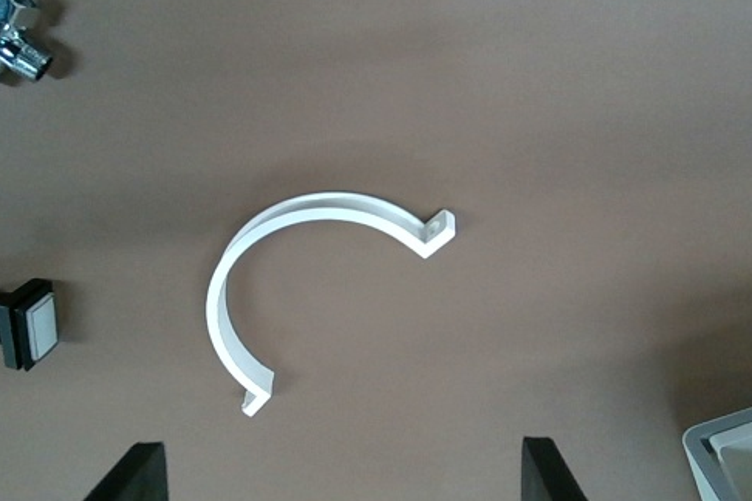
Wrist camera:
Q: Is the white C-shaped clip seen at (251, 232) positioned to the left or right of the gripper in this frame?
A: Left
Q: Report the horizontal and vertical correction that brings the gripper in line with the chrome valve seen at (2, 33). Round it. Say it as you would aloud.
A: Left by seven inches and up by six inches
Q: How far is the white C-shaped clip seen at (251, 232) from where the picture was taken? Round it. Say it as you would aloud.
A: Fourteen inches
Q: how much left or right till im lined up with the white-faced switch seen at (11, 320)
Round it. Say it as you would aloud.
A: Left by nine inches
Q: From what the wrist cam shows, up or down to be dead-on the white C-shaped clip seen at (251, 232)?
A: Up
